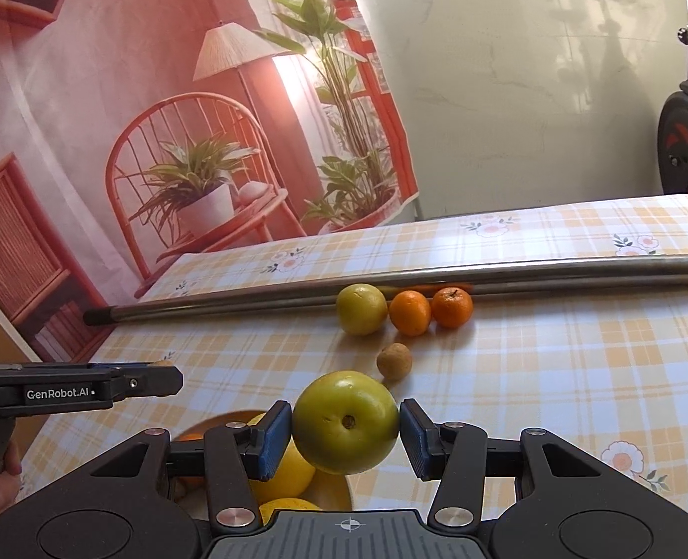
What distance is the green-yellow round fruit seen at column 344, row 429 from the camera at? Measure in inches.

4.7 in

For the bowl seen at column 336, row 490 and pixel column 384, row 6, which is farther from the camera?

Pixel column 384, row 6

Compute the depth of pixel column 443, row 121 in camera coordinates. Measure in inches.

49.2 in

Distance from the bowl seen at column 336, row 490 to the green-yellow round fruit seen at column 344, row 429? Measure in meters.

0.112 m

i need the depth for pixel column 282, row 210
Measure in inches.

38.2 in

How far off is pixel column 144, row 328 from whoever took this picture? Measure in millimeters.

509 mm

